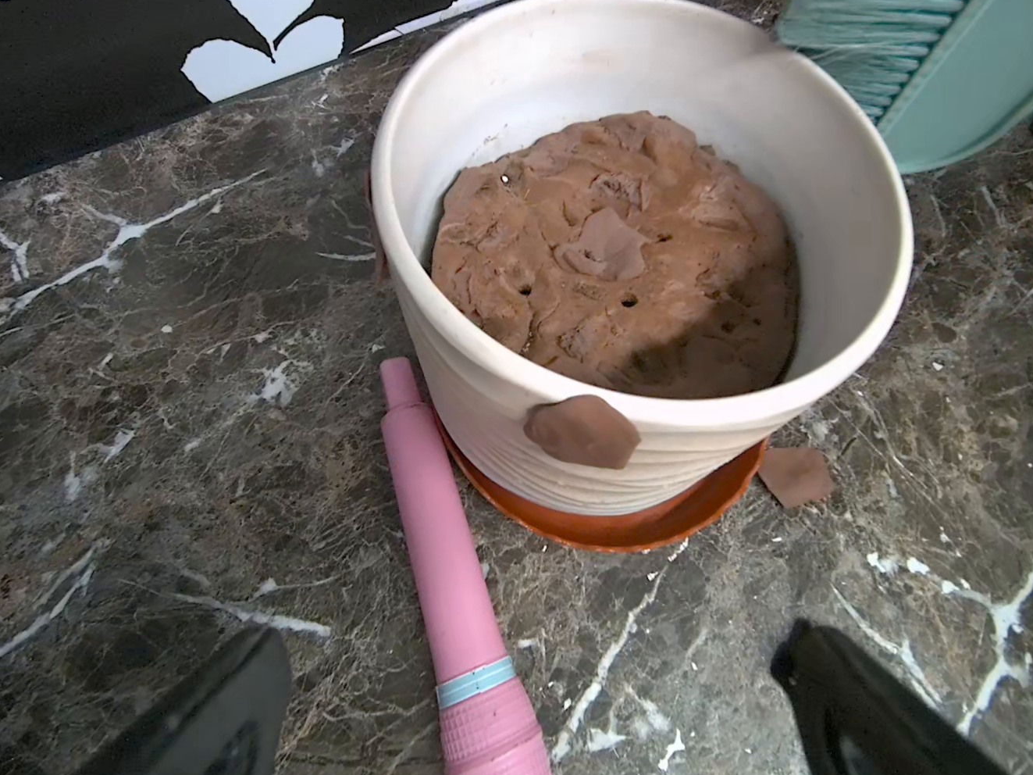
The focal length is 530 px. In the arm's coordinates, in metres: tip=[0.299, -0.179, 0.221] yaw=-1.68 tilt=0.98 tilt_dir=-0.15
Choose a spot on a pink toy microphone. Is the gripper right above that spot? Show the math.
Pink toy microphone: at (489, 723)
Going straight down, the gripper lands at: (511, 660)
Gap right in the picture ~ -0.010 m
Gap up in the picture ~ -0.022 m
Picture right, in the arm's axes = (cos(yaw), sin(yaw)) = (cos(-1.68), sin(-1.68)) = (-0.109, -0.994)
Picture up, in the arm's axes = (-sin(yaw), cos(yaw)) = (0.994, -0.109)
Move = gap right * picture right + gap up * picture up = -0.010 * (-0.109, -0.994) + (-0.022) * (0.994, -0.109) = (-0.021, 0.012) m
Target = tip + move = (0.299, -0.179) + (-0.021, 0.012) = (0.278, -0.167) m
Distance to move = sqrt((-0.021)**2 + 0.012**2) = 0.024 m
Lined up (within 0.02 m)? 0.024 >= 0.02, so no
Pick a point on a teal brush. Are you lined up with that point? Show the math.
Teal brush: at (952, 23)
Going straight down, the gripper lands at: (511, 660)
Gap right in the picture ~ 0.159 m
Gap up in the picture ~ 0.199 m
Picture right, in the arm's axes = (cos(yaw), sin(yaw)) = (cos(-1.68), sin(-1.68)) = (-0.109, -0.994)
Picture up, in the arm's axes = (-sin(yaw), cos(yaw)) = (0.994, -0.109)
Move = gap right * picture right + gap up * picture up = 0.159 * (-0.109, -0.994) + 0.199 * (0.994, -0.109) = (0.180, -0.180) m
Target = tip + move = (0.299, -0.179) + (0.180, -0.180) = (0.479, -0.359) m
Distance to move = sqrt(0.180**2 + (-0.180)**2) = 0.255 m
Lined up (within 0.02 m)? 0.255 >= 0.02, so no
